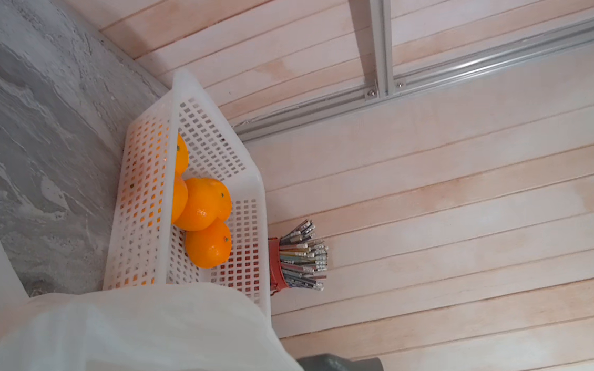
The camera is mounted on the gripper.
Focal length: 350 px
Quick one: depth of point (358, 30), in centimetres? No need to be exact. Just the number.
63

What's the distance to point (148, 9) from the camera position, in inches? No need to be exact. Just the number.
21

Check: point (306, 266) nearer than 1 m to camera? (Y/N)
Y

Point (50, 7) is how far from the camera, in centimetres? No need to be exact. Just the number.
45

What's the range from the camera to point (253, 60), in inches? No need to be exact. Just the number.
26

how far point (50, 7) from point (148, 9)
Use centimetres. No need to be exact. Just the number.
12

